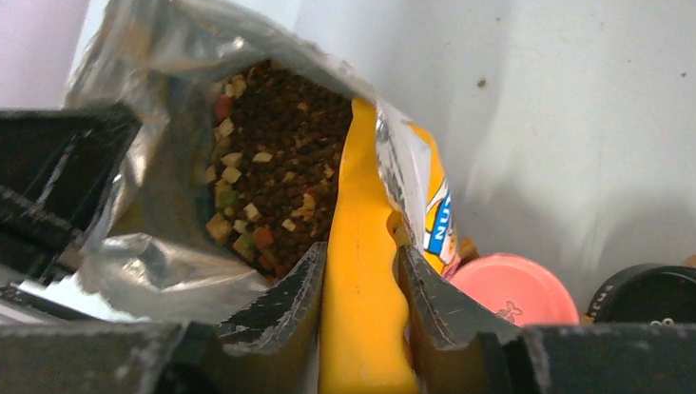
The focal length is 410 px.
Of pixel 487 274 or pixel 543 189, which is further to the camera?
pixel 543 189

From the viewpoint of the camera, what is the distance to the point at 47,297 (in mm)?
544

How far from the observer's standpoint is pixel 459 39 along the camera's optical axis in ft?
1.47

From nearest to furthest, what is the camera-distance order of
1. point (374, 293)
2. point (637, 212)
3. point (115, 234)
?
point (374, 293) < point (115, 234) < point (637, 212)

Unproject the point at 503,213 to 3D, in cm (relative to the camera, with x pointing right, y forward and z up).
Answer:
(16.4, 42.1, -1.8)

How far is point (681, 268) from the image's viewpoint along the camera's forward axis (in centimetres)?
33.9

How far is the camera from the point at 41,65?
57.3 centimetres

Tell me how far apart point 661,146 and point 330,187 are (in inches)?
13.45

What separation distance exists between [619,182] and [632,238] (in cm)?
5.8

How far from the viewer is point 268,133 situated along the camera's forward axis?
330mm

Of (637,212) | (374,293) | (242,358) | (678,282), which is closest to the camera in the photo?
(242,358)

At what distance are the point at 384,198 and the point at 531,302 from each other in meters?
0.29

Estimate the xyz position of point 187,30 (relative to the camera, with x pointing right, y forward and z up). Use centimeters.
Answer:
(-8.8, 23.0, 9.1)

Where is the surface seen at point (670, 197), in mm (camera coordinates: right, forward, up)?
(320, 386, 0)

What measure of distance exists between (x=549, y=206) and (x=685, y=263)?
0.13 meters

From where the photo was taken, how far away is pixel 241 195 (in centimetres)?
32.8

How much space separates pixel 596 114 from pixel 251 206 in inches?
13.97

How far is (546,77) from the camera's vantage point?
0.42 meters

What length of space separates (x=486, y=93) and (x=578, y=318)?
246 mm

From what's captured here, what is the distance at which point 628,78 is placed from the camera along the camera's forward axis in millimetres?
405

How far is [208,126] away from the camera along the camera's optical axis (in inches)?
13.29

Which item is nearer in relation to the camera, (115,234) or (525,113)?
(115,234)
